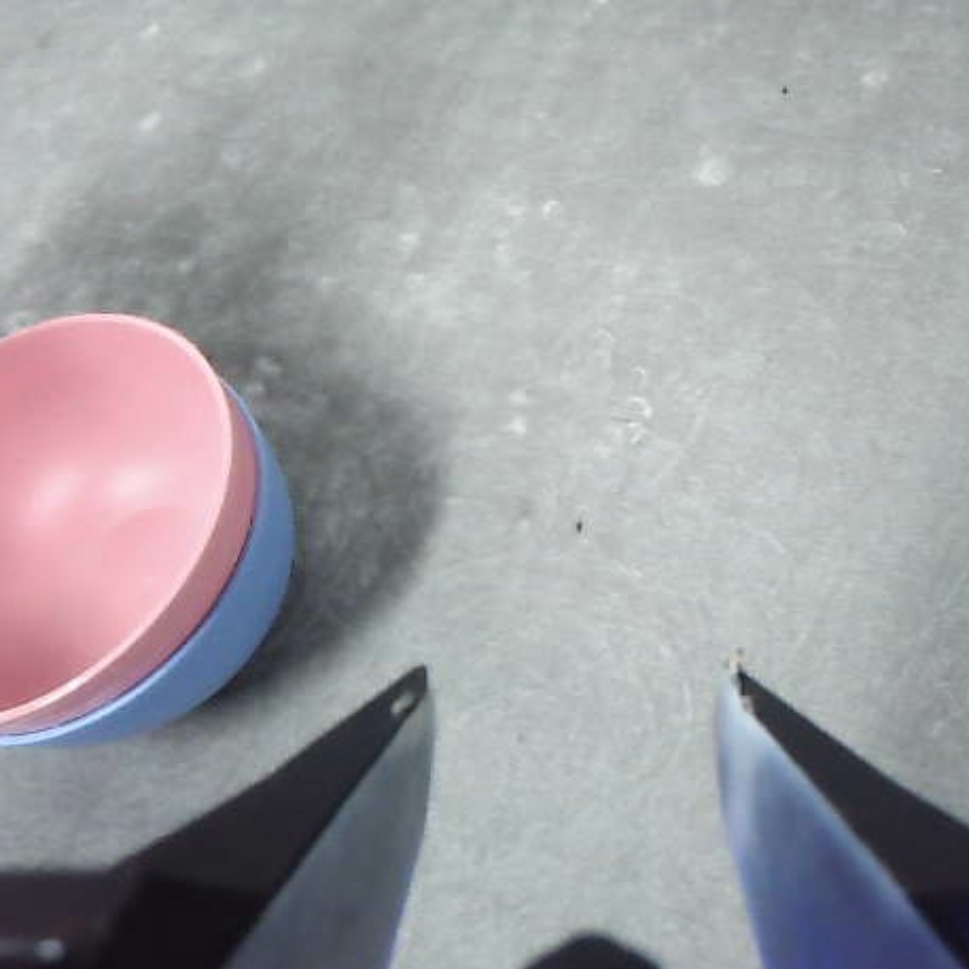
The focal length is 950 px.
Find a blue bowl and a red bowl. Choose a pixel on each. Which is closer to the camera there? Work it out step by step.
Blue bowl: at (223, 624), depth ~ 29.6 cm
Red bowl: at (54, 512), depth ~ 38.2 cm
Depths: 29.6 < 38.2
Closer: blue bowl
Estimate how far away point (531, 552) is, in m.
0.372
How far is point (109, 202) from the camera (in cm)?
51.2
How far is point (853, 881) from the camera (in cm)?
8.5
